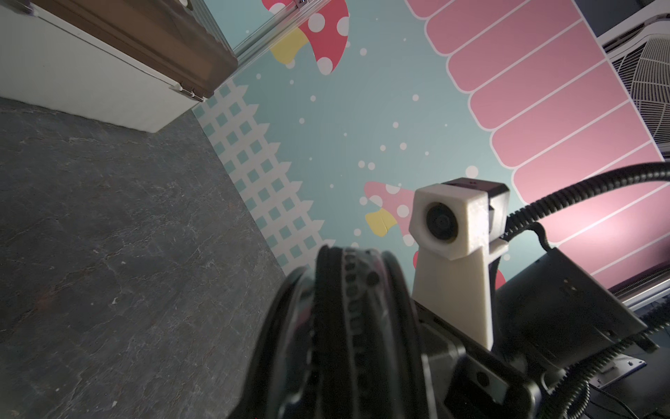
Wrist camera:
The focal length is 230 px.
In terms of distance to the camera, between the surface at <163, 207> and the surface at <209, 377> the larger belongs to the surface at <163, 207>.
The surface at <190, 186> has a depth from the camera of 47.9 cm.
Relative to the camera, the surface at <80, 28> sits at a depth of 24.5 cm.
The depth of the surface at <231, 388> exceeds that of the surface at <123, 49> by 5.1 cm.
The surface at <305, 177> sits 66.2 cm from the camera.
